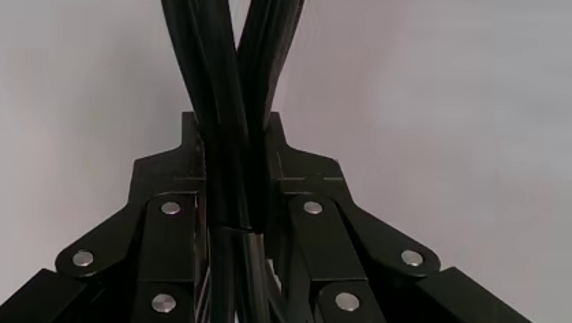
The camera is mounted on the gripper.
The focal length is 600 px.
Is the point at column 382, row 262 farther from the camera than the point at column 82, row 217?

No

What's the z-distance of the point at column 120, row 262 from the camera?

0.105 m

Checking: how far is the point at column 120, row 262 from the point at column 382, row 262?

0.047 m

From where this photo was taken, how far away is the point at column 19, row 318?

0.089 m

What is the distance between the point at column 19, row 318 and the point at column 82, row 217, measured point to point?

0.166 m

